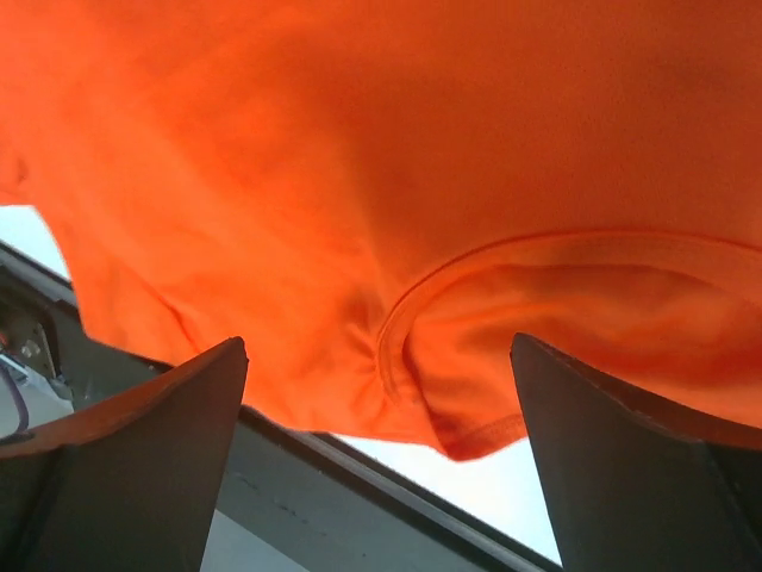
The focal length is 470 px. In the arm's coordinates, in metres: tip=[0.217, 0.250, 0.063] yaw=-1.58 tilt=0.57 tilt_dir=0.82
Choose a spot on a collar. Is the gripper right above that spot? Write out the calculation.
Collar: at (524, 252)
Going straight down, the gripper lands at: (422, 293)
Error right in the picture ≈ 0.036 m
Error up in the picture ≈ 0.024 m
Picture right, in the arm's axes = (cos(yaw), sin(yaw)) = (cos(-1.58), sin(-1.58)) = (-0.009, -1.000)
Picture up, in the arm's axes = (-sin(yaw), cos(yaw)) = (1.000, -0.009)
Move = error right × picture right + error up × picture up = 0.036 × (-0.009, -1.000) + 0.024 × (1.000, -0.009) = (0.024, -0.036) m
Target = tip + move = (0.217, 0.250) + (0.024, -0.036) = (0.241, 0.214) m
Length of the move = √(0.024² + (-0.036)²) = 0.043 m
Lined up (within 0.02 m)? 0.043 ≥ 0.02, so no
